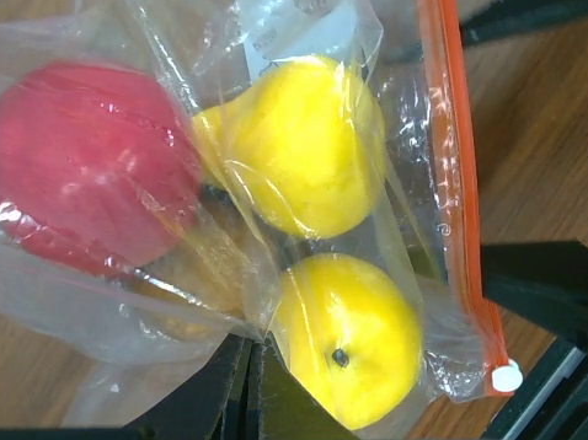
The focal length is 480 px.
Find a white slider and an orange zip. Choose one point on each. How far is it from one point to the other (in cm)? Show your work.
White slider: at (508, 377), depth ~ 21.9 cm
Orange zip: at (464, 168), depth ~ 16.4 cm
Gap in the image plane ~ 9.6 cm
Depth gap = 21.9 - 16.4 = 5.5 cm
Total distance = sqrt(gap in the image plane**2 + depth gap**2) = sqrt(9.6**2 + 5.5**2) = 11.1 cm
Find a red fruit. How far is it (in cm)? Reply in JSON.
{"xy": [87, 181], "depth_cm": 18.5}
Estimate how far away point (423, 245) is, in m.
0.195
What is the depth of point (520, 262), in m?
0.185
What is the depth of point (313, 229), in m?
0.193
